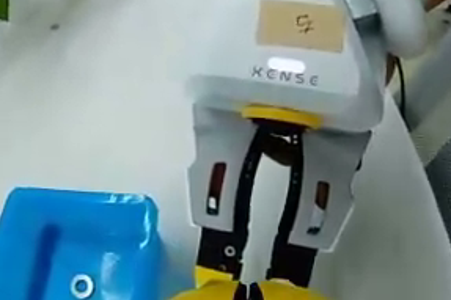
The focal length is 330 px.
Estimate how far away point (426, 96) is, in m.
0.330
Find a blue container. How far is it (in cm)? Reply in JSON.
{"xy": [55, 236], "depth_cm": 23.4}
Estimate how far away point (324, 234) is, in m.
0.157
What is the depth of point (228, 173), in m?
0.164
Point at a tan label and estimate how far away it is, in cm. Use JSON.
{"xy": [289, 24], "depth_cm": 9.3}
